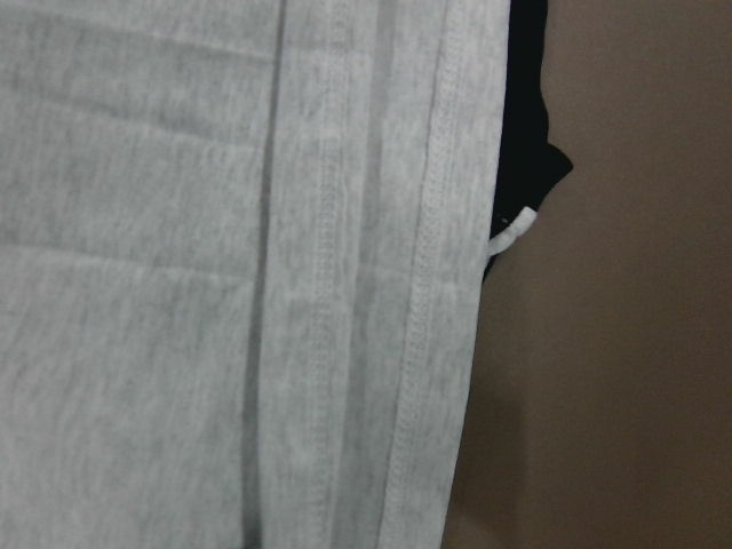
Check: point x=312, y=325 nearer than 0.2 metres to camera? yes
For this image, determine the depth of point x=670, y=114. about 0.19 metres
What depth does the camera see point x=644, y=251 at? about 0.18 metres
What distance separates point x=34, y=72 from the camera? about 0.15 metres
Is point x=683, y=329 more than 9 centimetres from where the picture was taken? yes
